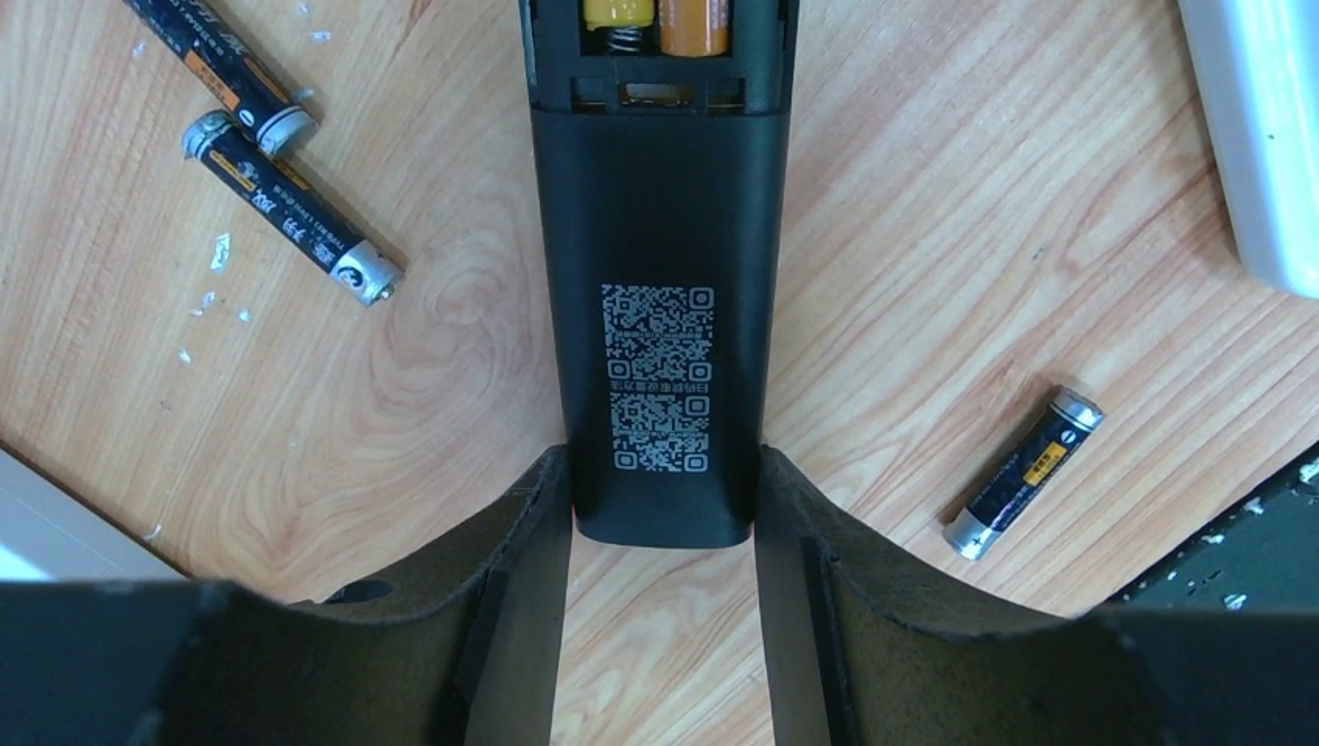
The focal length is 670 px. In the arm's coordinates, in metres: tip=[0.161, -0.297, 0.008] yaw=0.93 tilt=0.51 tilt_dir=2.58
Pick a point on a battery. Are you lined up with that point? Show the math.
Battery: at (258, 177)
Where the gripper would land: (665, 457)
Gap right in the image ≈ -0.073 m
Gap up in the image ≈ 0.060 m
Image right, in the arm's axes = (cos(yaw), sin(yaw)) = (cos(0.93), sin(0.93)) = (0.598, 0.802)
Image up, in the arm's axes = (-sin(yaw), cos(yaw)) = (-0.802, 0.598)
Move = gap right · image right + gap up · image up = -0.073 · (0.598, 0.802) + 0.060 · (-0.802, 0.598) = (-0.092, -0.023) m
New position = tip + move = (0.161, -0.297) + (-0.092, -0.023) = (0.069, -0.320) m
Distance to move = √((-0.092)² + (-0.023)²) = 0.095 m
Lined up (within 0.02 m)? 0.095 ≥ 0.02, so no
